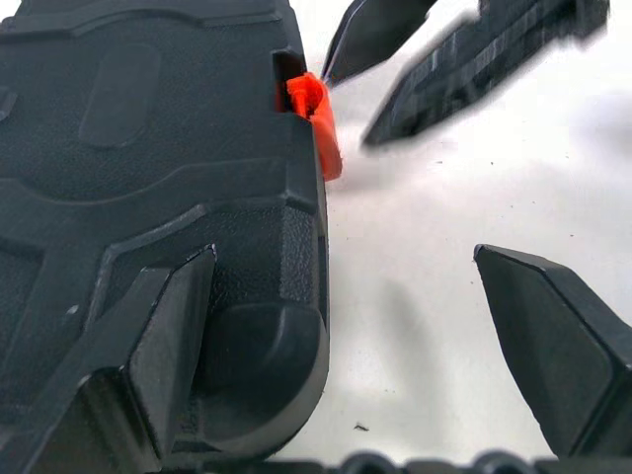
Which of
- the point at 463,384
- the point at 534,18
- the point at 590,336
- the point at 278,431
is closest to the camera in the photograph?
the point at 590,336

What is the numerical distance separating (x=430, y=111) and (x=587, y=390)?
95 mm

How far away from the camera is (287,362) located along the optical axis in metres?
0.087

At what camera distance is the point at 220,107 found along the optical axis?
0.134 metres

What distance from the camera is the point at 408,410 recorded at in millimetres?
136

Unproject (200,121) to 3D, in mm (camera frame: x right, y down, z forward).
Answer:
(-39, -39, 130)

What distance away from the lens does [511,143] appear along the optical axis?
204 mm

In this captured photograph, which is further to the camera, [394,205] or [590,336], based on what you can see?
[394,205]

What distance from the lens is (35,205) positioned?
0.112 meters

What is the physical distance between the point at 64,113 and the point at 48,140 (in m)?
0.014

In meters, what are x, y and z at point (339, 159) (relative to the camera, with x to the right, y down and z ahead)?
(0.009, -0.032, 0.156)

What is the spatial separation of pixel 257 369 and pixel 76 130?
103 millimetres

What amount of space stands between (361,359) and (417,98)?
3.72 inches

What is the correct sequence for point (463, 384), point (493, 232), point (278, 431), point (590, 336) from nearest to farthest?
point (590, 336) < point (278, 431) < point (463, 384) < point (493, 232)

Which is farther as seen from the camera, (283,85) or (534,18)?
(283,85)

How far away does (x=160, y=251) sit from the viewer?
4.06 inches

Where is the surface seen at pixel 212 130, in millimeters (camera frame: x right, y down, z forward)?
(-34, -36, 127)

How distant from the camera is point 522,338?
0.273 ft

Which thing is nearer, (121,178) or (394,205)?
(121,178)

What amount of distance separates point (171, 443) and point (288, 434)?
37 millimetres

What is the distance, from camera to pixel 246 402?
0.275ft

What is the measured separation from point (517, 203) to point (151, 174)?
158 millimetres

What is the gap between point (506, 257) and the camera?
8.9cm
